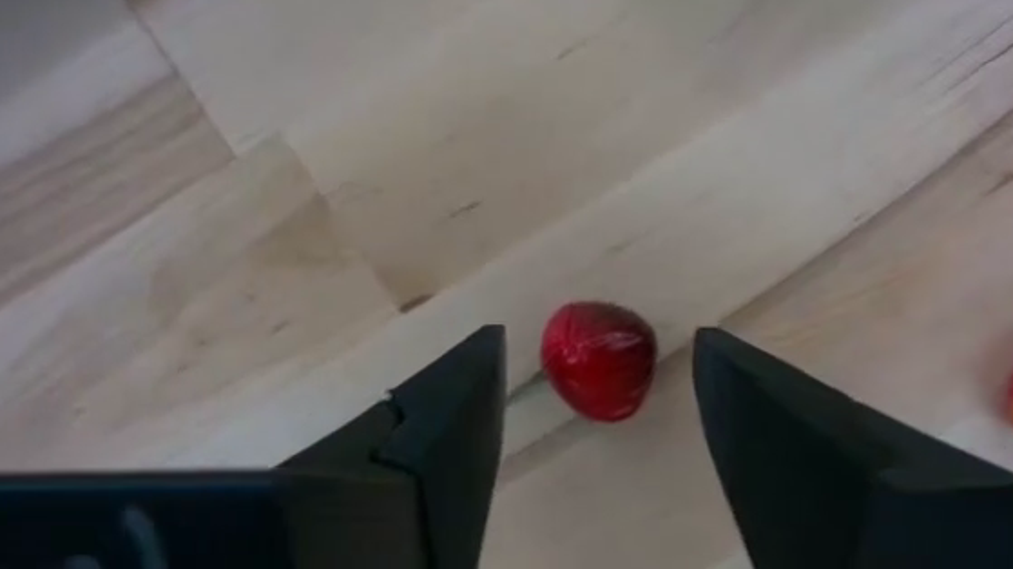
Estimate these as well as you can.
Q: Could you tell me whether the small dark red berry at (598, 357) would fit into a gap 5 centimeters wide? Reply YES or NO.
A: YES
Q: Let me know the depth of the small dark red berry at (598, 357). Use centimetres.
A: 11.3 centimeters
